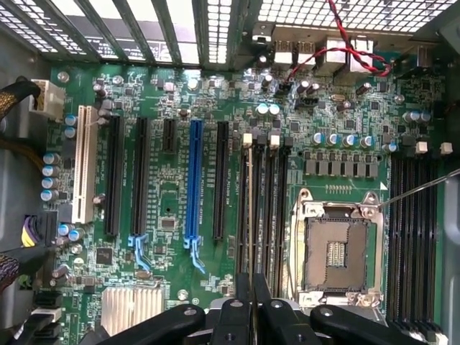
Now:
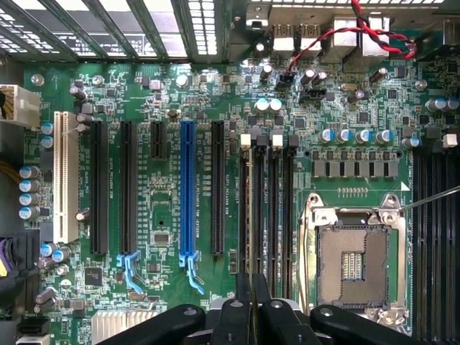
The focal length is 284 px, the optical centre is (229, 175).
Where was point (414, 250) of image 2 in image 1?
[390, 242]
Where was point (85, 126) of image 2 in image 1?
[105, 120]
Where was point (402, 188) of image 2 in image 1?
[381, 187]
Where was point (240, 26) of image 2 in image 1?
[246, 40]
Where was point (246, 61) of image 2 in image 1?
[249, 70]
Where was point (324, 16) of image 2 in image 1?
[319, 36]
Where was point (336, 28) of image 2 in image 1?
[328, 47]
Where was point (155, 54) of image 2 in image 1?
[170, 60]
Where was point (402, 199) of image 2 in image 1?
[380, 197]
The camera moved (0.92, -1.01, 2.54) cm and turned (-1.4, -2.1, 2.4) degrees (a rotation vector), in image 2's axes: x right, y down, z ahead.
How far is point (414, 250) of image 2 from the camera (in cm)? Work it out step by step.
Match in image 1: (390, 242)
Lens distortion: small
With the camera's turn undone = (390, 242) rotated by (1.4, 2.1, -2.4) degrees = (406, 229)
Shift in y = 229 − 250 = -21 px
Pixels from centre = 229 − 175 = 54 px
Depth = (focal length × move down − pixels from centre × move ahead) ÷ shift = (284 × (-1.01) − 54 × 2.54) ÷ (-21) = (-286.84 − 137.16) ÷ (-21) = -424 ÷ (-21) = 20.2 cm
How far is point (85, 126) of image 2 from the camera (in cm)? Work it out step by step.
Match in image 1: (105, 120)
Lens distortion: small
With the camera's turn undone = (105, 120) rotated by (1.4, 2.1, -2.4) degrees = (114, 119)
Shift in x = 114 − 85 = 29 px
Pixels from centre = 114 − 229 = -115 px
Depth = (focal length × move right − pixels from centre × move ahead) ÷ shift = (284 × 0.92 − (-115) × 2.54) ÷ 29 = (261.28 − (-292.1)) ÷ 29 = 553.38 ÷ 29 = 19.1 cm
